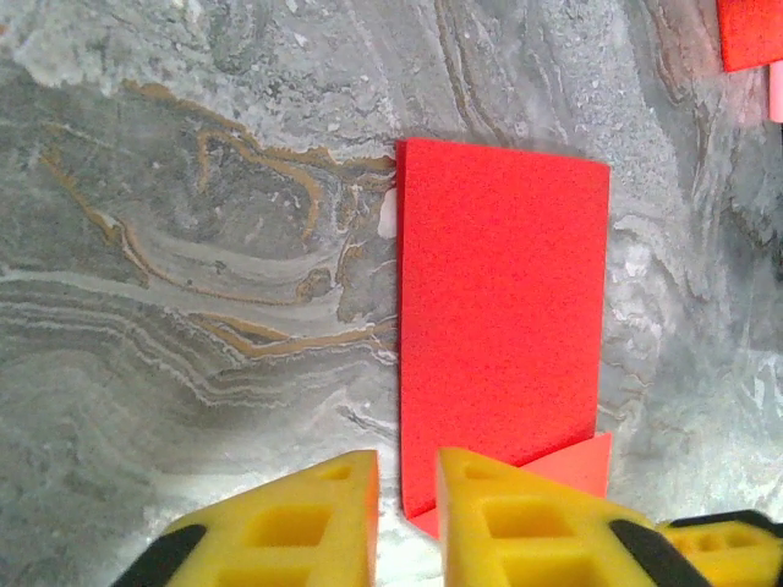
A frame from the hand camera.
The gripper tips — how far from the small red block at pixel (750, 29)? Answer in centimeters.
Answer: Measured at the fingertips, my distance to the small red block at pixel (750, 29) is 27.8 cm.
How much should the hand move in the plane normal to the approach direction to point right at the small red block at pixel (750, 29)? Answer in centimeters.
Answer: In the gripper's frame, pointing the fingers straight at the small red block at pixel (750, 29) calls for a shift of 17.1 cm right and 8.8 cm up.
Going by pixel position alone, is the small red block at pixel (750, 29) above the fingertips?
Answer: Yes.
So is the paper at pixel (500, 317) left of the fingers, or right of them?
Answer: The paper at pixel (500, 317) is positioned to the gripper's right.
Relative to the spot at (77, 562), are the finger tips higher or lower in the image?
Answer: In the image, the finger tips appear higher than the spot at (77, 562).
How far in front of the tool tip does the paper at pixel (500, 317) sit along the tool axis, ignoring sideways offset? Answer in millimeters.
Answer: Only counting the approach direction, the paper at pixel (500, 317) is forward of the fingertip plane by 65 mm.
